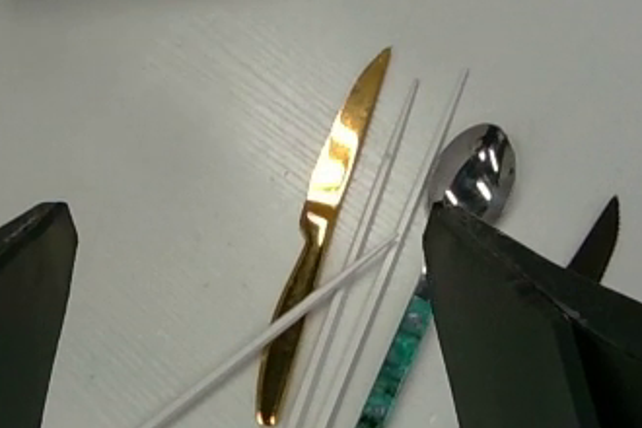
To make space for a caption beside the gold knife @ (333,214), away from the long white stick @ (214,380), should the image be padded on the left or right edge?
Right.

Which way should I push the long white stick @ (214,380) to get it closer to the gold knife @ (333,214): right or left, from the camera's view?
Right.

